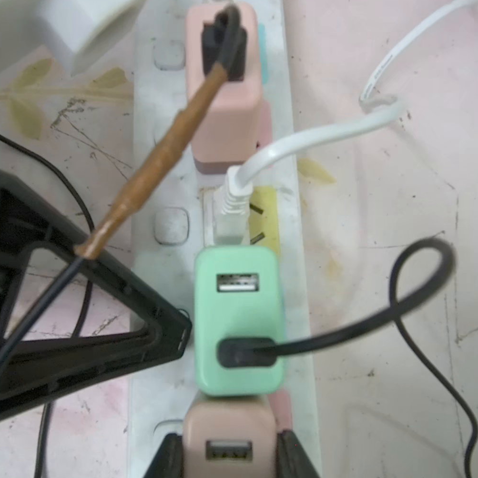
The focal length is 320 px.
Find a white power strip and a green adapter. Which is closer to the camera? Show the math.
White power strip: at (161, 388), depth ~ 13.8 cm
Green adapter: at (238, 279), depth ~ 9.2 cm
Depths: 9.2 < 13.8
Closer to the camera: green adapter
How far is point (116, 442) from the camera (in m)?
0.153
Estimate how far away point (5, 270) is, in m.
0.085
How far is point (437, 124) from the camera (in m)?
0.194
